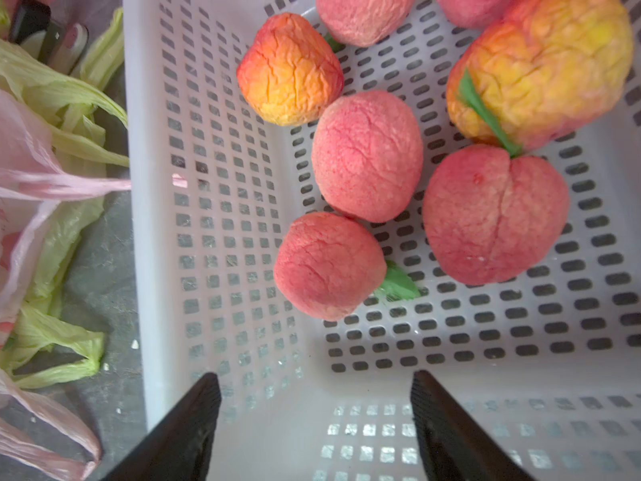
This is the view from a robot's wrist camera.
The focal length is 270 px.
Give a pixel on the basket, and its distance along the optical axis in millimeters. (148,249), 125 millimeters
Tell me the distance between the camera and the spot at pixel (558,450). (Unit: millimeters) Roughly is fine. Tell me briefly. The depth is 115 millimeters.
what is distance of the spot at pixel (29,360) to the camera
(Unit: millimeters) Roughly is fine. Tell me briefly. Looks like 307 millimeters.
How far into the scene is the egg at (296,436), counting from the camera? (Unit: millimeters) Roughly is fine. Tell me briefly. I don't see the egg anywhere in the frame.
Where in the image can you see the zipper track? I can't see the zipper track here.
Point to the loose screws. I can't see the loose screws here.
